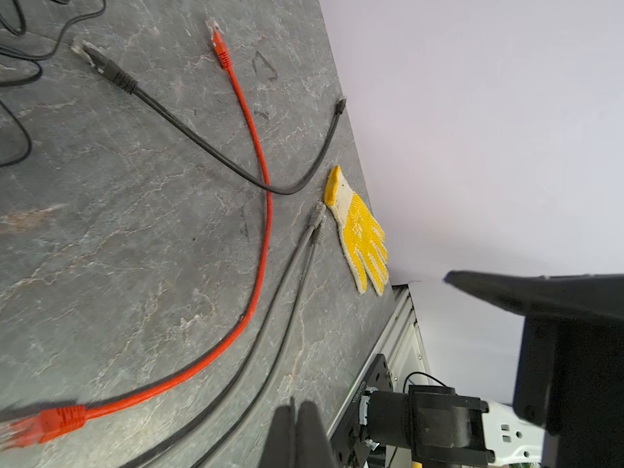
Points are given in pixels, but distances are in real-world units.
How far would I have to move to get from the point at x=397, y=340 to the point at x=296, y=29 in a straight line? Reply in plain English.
distance from the point at x=397, y=340 to the point at x=296, y=29 is roughly 20.6 inches
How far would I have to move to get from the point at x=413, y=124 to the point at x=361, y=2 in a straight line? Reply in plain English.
distance from the point at x=413, y=124 to the point at x=361, y=2 is roughly 8.9 inches
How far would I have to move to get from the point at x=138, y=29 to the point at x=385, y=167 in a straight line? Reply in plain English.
distance from the point at x=138, y=29 to the point at x=385, y=167 is roughly 20.0 inches
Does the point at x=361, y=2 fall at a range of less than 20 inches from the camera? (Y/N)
N
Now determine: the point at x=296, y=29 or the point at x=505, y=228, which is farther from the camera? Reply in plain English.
Depth comparison of the point at x=296, y=29 and the point at x=505, y=228: the farther is the point at x=505, y=228.
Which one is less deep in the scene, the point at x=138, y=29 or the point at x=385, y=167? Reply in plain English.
The nearer to the camera, of the point at x=138, y=29 and the point at x=385, y=167, is the point at x=138, y=29.
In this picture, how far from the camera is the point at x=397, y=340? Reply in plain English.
The point at x=397, y=340 sits 24.6 inches from the camera.
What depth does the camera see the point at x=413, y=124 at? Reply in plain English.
In this image, the depth of the point at x=413, y=124 is roughly 25.0 inches.
